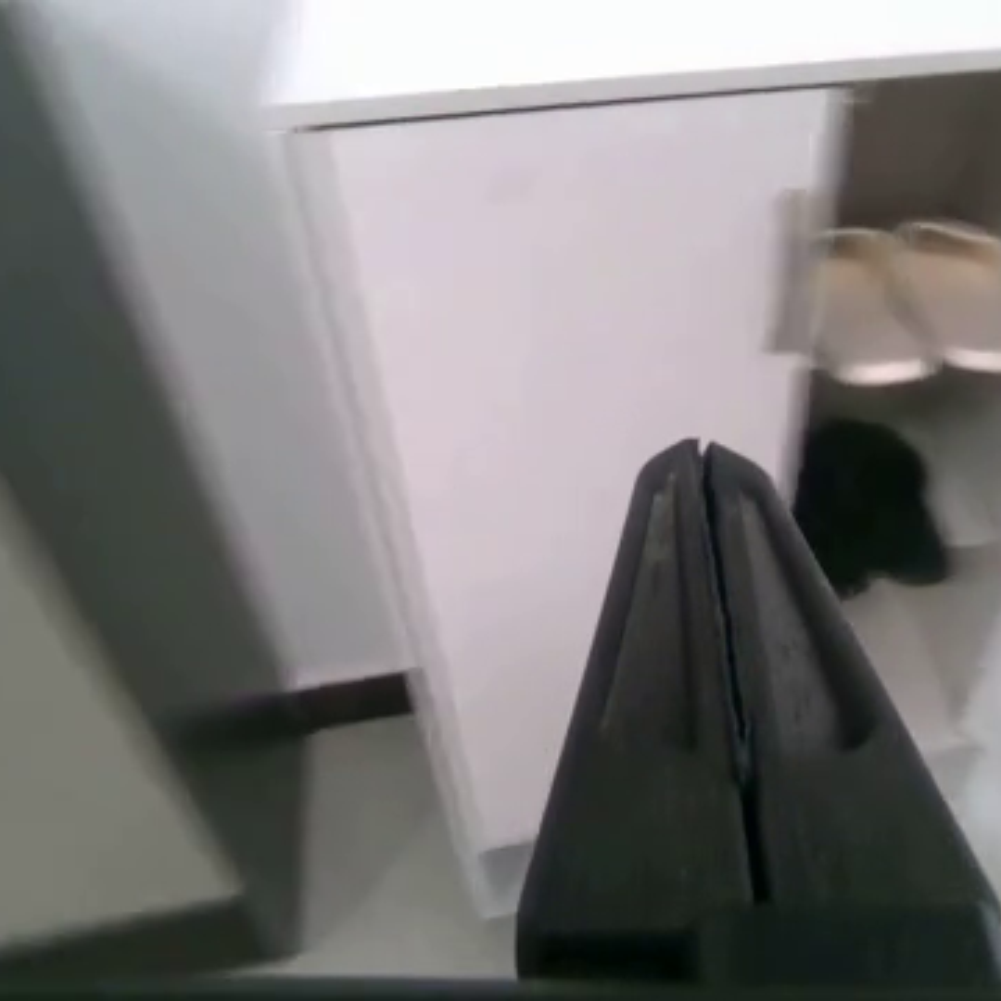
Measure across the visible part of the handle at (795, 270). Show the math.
Physical span ≈ 10.3 cm
Endpoints: (791, 351), (801, 190)
Apparent span = √((801 − 791)² + (351 − 190)²) = 161 px
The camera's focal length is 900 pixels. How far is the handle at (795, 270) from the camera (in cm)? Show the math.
Distance from the camera = focal length × physical span ÷ apparent span = 900 × 10.3 ÷ 161 = 57.6 cm
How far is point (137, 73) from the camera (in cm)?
65.9
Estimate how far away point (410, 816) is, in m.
1.047
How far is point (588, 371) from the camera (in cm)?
56.4
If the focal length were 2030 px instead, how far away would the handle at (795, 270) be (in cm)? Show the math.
Distance from the camera = focal length × physical span ÷ apparent span = 2030 × 10.3 ÷ 161 = 129.9 cm
